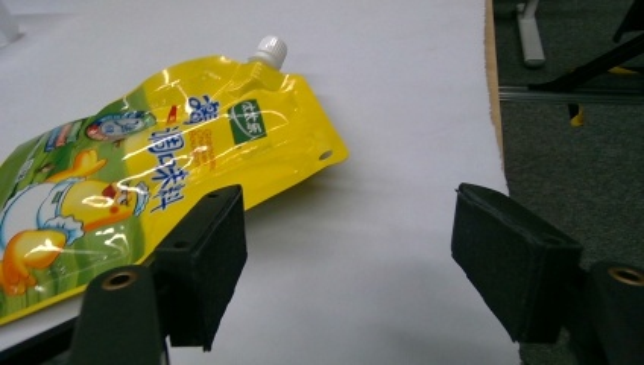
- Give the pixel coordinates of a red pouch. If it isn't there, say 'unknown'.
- unknown
- distance the surface at (497, 140) and the surface at (497, 253)
- 14.3 centimetres
- please estimate depth for the surface at (444, 193)
- 17.7 centimetres
- Point to the glossy yellow pouch, then give the depth in centimetres. If it isn't there, say 'unknown'.
- (152, 166), 20.6 centimetres
